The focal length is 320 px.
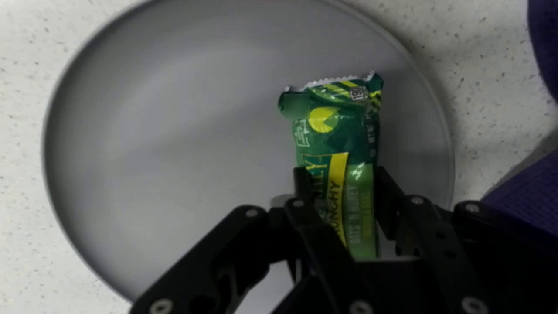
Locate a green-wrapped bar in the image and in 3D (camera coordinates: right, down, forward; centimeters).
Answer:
[338, 135], at (2.7, -1.0, 15.3)

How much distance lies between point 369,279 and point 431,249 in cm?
2.1

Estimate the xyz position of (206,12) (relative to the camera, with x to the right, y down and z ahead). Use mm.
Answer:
(-41, -80, 176)

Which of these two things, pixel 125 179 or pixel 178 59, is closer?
pixel 178 59

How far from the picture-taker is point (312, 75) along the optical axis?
187mm

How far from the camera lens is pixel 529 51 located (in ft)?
0.592

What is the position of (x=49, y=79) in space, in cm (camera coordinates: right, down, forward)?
(-14.2, -4.8, 19.7)

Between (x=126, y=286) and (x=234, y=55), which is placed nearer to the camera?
(x=234, y=55)

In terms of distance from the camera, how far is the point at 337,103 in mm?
153

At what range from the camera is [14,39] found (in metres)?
0.188

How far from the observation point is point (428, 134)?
0.641 feet

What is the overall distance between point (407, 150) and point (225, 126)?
0.381ft

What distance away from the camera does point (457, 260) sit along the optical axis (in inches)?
3.47

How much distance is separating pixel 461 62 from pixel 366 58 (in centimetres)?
5.5

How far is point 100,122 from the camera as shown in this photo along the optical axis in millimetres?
202

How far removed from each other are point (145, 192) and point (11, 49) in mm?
116

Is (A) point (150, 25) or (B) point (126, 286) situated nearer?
(A) point (150, 25)

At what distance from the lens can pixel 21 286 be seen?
0.267 meters
